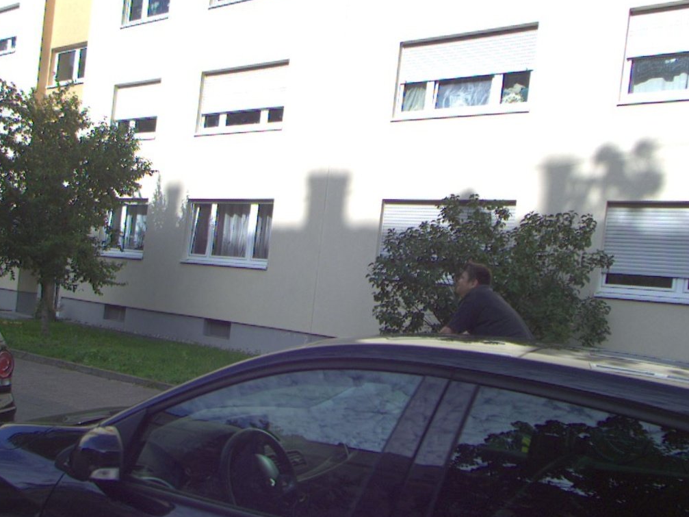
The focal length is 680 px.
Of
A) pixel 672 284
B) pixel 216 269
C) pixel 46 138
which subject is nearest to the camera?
pixel 672 284

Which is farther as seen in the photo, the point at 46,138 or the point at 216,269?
the point at 216,269

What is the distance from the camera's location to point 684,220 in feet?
32.8

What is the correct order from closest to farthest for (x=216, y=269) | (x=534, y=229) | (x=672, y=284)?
(x=534, y=229), (x=672, y=284), (x=216, y=269)

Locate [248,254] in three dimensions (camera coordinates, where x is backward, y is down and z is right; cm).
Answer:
(-1426, -8, -207)

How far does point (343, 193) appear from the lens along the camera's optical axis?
12.9m

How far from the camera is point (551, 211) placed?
10843mm

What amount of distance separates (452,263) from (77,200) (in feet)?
22.6

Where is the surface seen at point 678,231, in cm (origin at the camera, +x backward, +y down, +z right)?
(-1003, -33, 473)

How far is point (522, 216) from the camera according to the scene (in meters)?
11.1

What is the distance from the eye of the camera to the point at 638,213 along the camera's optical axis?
10.3 metres

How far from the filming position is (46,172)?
1104cm

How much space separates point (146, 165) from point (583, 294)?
827cm

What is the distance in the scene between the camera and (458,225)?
966 cm

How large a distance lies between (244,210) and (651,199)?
26.6 feet

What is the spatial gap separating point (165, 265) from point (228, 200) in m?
2.22

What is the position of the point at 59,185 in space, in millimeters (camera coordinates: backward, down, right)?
(-12158, -1271, -5198)

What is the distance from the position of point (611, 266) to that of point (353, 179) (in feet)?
17.0

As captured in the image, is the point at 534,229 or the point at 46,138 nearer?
the point at 534,229

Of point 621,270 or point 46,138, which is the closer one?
point 621,270

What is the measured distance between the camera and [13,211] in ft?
40.1

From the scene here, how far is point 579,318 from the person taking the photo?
34.0 ft

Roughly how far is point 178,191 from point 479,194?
7.18m
